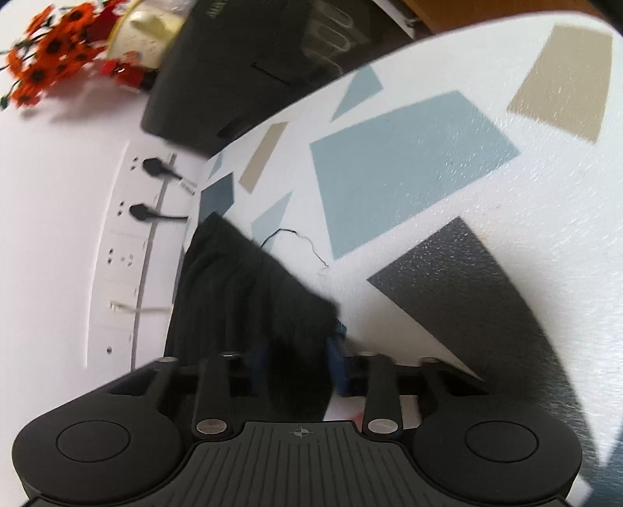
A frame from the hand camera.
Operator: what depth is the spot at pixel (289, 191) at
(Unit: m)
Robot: Close to 0.233 m.
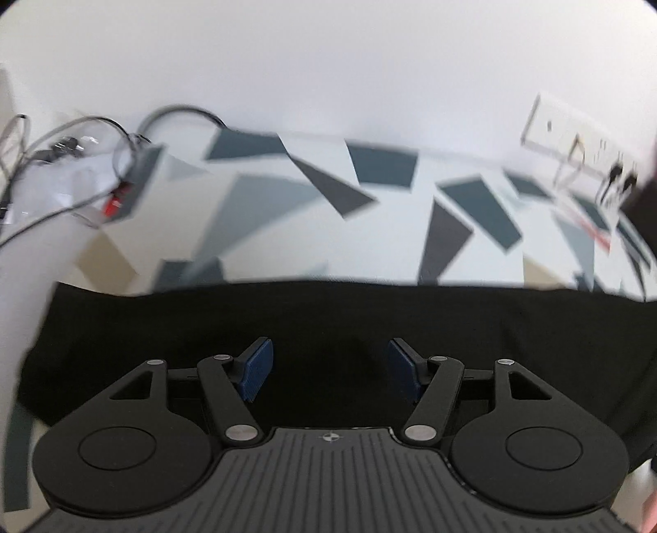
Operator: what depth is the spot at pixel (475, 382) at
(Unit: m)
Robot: Close to 0.088 m.
